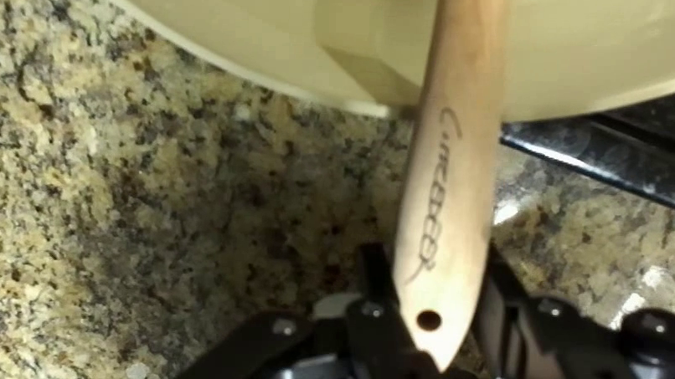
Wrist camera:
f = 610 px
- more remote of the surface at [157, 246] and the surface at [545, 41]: the surface at [157, 246]
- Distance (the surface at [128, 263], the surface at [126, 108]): 8.5 centimeters
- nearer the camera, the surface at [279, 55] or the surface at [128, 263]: the surface at [279, 55]
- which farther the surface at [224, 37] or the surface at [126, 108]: the surface at [126, 108]
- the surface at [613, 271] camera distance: 29.8 centimeters
